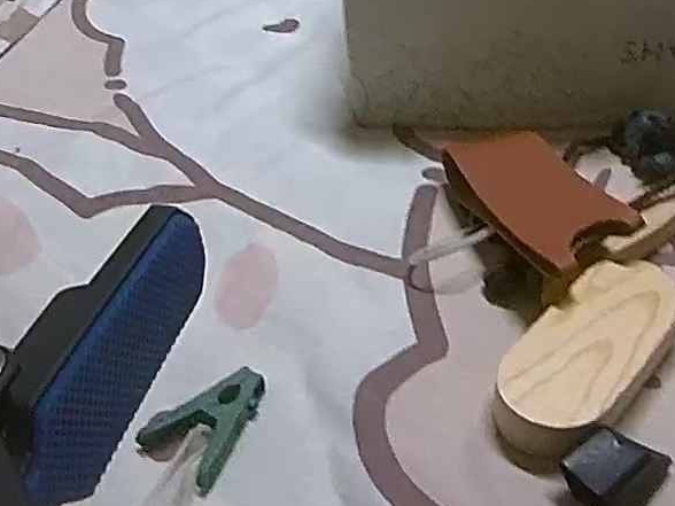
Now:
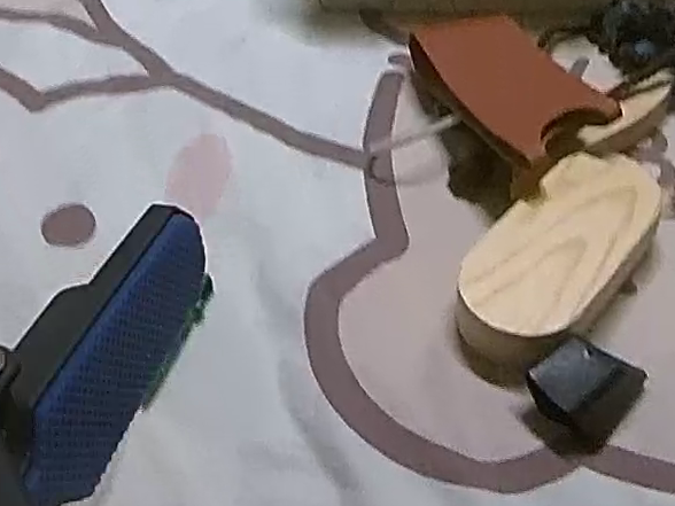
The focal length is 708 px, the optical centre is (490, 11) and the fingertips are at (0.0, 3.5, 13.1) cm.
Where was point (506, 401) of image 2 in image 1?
[542, 487]
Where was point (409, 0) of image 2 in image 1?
[439, 116]
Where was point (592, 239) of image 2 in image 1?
[619, 339]
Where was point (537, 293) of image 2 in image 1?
[569, 388]
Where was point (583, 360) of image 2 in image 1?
[613, 449]
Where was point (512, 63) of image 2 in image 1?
[539, 176]
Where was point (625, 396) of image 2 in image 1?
[651, 479]
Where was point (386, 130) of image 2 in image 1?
[423, 241]
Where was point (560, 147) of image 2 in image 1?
[588, 256]
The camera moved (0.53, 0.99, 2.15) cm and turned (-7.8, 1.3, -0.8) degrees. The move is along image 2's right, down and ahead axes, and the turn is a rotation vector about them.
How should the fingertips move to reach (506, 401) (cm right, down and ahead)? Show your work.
In image 1: (542, 487)
Lens distortion: too large to triangulate
Depth ≈ 19.1 cm
Right of the camera ≈ 0.5 cm
Down from the camera ≈ 11.8 cm
Offset = (right, down, depth) - fingertips = (0.5, 11.8, 19.1) - (0.0, 3.5, 13.1) = (0.5, 8.3, 6.0) cm
If I closed now, would that point be between the fingertips? no
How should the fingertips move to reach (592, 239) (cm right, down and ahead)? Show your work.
In image 1: (619, 339)
Lens distortion: too large to triangulate
Depth ≈ 22.3 cm
Right of the camera ≈ 3.4 cm
Down from the camera ≈ 7.5 cm
Offset = (right, down, depth) - fingertips = (3.4, 7.5, 22.3) - (0.0, 3.5, 13.1) = (3.4, 4.0, 9.2) cm
If I closed now, would that point be between the fingertips? no
